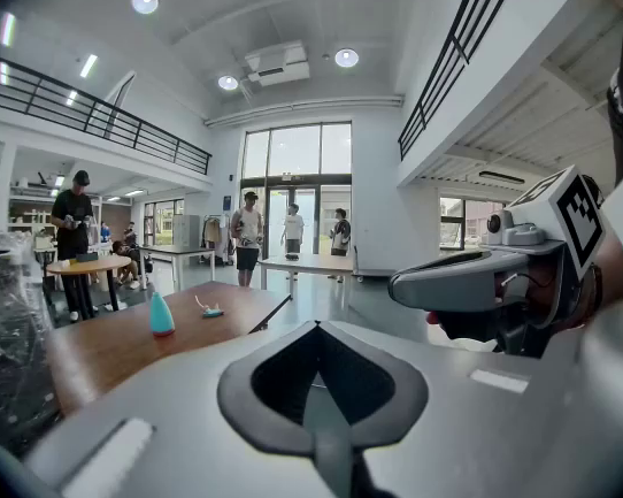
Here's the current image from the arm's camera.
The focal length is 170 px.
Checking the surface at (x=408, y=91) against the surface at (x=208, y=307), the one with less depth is the surface at (x=208, y=307).
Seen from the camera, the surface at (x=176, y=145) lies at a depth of 11 ft.
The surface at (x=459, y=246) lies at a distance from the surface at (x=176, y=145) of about 26 ft.
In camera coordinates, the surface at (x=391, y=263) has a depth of 13 ft.
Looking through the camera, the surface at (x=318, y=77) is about 12 ft away.
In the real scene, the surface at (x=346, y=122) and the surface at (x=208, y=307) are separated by 18 ft, point to point.
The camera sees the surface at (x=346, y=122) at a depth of 14 ft.
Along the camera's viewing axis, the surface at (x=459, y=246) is 13 ft out.
